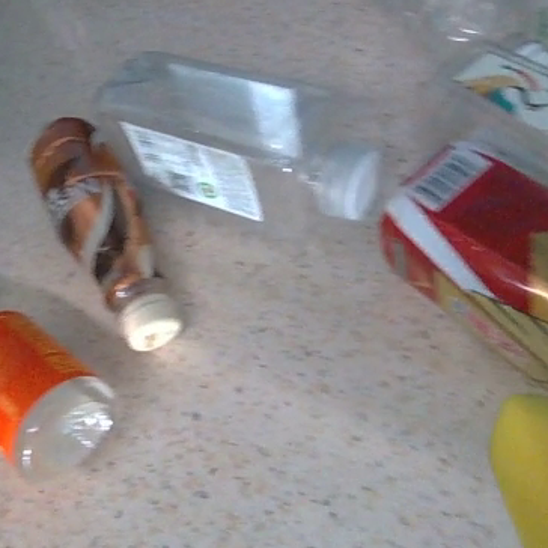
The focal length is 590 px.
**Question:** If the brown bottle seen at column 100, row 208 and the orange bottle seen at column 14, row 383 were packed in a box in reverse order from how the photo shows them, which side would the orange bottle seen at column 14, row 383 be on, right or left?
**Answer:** Right

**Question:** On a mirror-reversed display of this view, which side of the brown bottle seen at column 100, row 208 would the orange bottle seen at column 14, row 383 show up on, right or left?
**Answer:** Right

